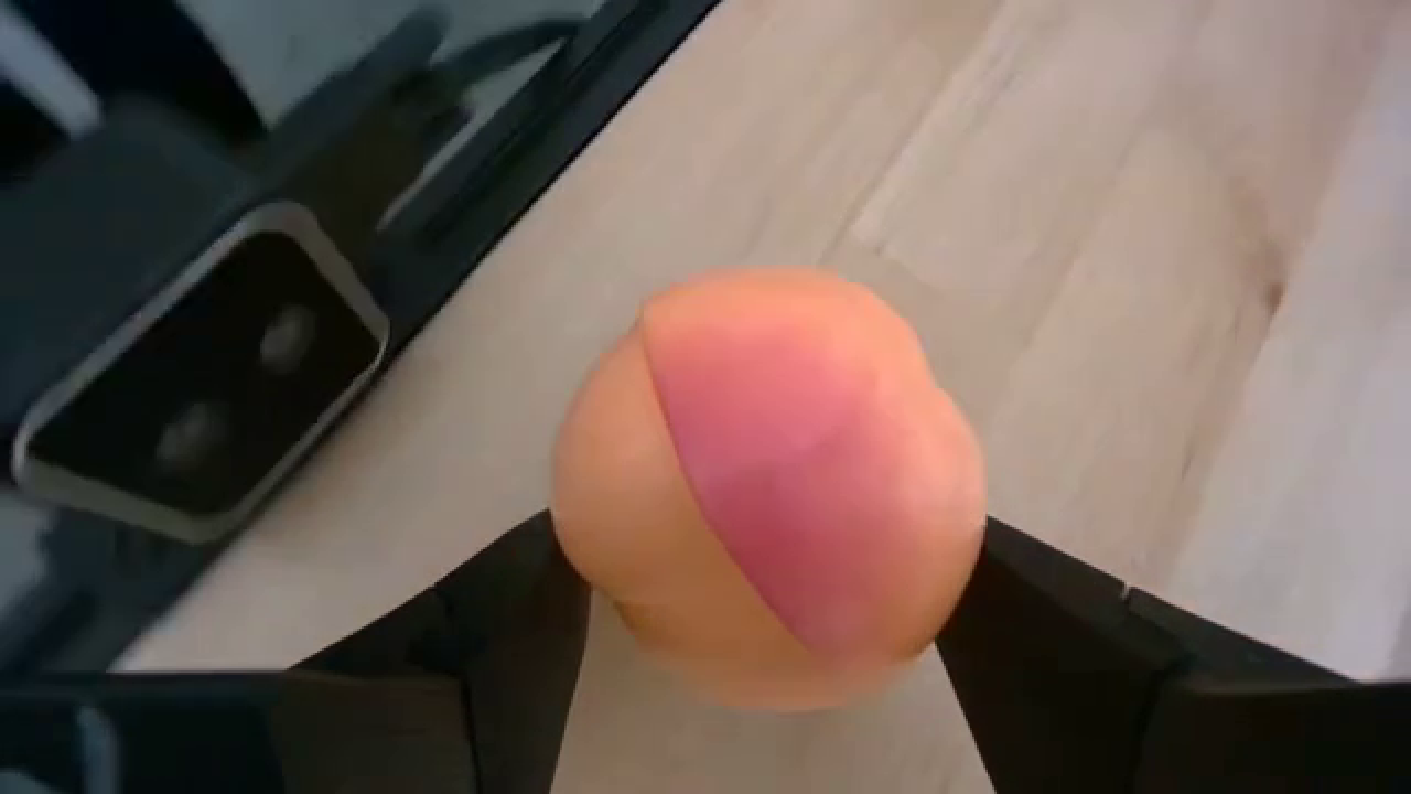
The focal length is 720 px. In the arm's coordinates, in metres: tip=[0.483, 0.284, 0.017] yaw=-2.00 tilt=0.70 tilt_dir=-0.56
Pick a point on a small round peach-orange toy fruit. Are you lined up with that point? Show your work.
Small round peach-orange toy fruit: pixel (772, 466)
Where the gripper would land, going straight down: (768, 525)
Offset right in the image ≈ -0.007 m
Offset up in the image ≈ -0.001 m
Image right, in the arm's axes = (cos(yaw), sin(yaw)) = (cos(-2.00), sin(-2.00)) = (-0.416, -0.909)
Image up, in the arm's axes = (-sin(yaw), cos(yaw)) = (0.909, -0.416)
Move = offset right × image right + offset up × image up = -0.007 × (-0.416, -0.909) + (-0.001) × (0.909, -0.416) = (0.002, 0.007) m
New position = tip + move = (0.483, 0.284) + (0.002, 0.007) = (0.485, 0.291) m
Length of the move = √(0.002² + 0.007²) = 0.007 m
Lined up (within 0.02 m)? 0.007 < 0.02, so yes
